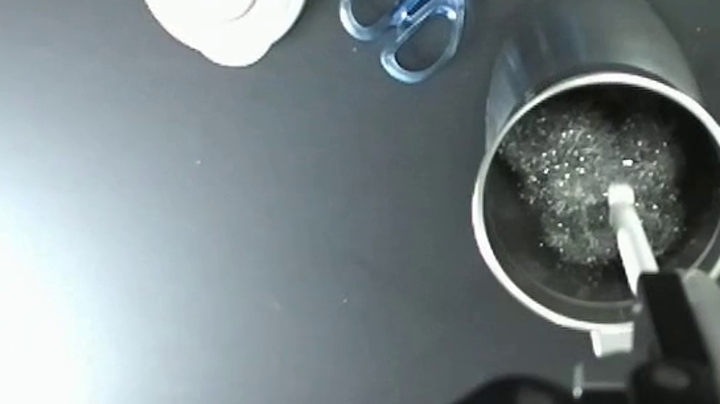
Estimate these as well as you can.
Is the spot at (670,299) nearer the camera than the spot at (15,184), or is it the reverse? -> spot at (670,299)
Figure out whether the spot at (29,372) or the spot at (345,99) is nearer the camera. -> spot at (345,99)
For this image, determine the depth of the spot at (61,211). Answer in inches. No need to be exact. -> 23
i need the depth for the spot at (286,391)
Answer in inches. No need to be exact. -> 24
